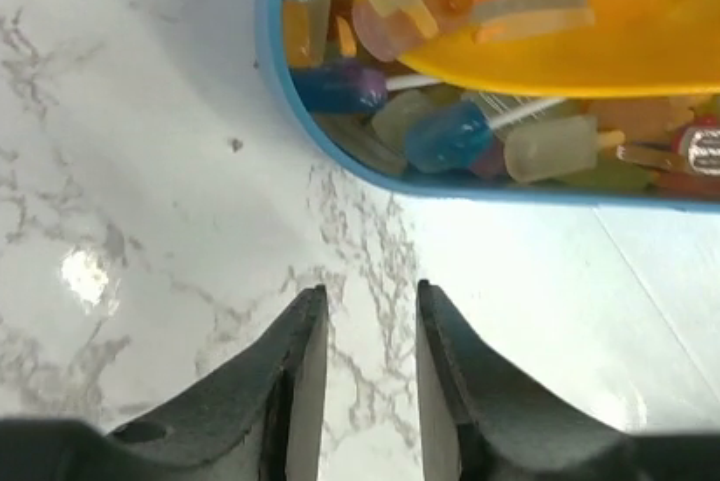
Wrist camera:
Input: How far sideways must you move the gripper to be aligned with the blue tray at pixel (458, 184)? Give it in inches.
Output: Approximately 0.8 inches right.
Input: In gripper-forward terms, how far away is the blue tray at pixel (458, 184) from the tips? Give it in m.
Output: About 0.030 meters along the axis.
